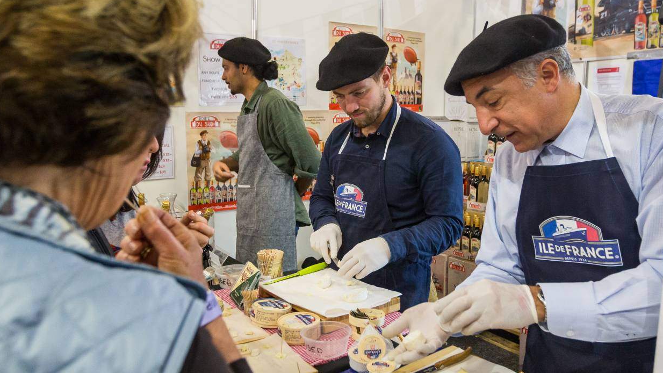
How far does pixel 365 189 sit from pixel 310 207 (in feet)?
1.40

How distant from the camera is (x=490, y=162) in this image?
509 cm

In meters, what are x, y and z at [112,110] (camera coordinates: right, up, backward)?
(-0.27, 0.09, -0.66)

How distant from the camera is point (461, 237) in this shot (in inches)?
194

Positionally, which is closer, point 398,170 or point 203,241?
point 203,241

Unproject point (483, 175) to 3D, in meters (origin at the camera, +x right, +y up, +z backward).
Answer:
(1.48, 0.11, -5.01)

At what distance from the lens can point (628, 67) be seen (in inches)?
168

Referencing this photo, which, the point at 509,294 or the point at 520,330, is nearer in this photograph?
the point at 509,294

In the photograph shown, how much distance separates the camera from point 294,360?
1656 mm

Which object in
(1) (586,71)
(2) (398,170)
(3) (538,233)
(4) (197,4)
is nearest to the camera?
(4) (197,4)

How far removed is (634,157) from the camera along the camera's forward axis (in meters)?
1.60

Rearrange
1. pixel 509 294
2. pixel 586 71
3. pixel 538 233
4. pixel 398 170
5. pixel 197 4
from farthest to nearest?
pixel 586 71, pixel 398 170, pixel 538 233, pixel 509 294, pixel 197 4

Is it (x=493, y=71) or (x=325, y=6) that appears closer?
(x=493, y=71)

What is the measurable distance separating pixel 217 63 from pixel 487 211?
2.93 metres

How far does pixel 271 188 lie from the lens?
3824mm

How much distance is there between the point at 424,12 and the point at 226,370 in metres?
5.30

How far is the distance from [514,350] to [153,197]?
10.8ft

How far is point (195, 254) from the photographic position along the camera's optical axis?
102cm

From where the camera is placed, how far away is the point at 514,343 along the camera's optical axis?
15.0ft

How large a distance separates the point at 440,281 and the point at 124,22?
4819mm

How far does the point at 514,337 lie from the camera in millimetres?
4555

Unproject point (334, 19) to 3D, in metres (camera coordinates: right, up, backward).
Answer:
(0.04, 1.55, -4.83)

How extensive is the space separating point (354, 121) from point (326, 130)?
2.16 metres
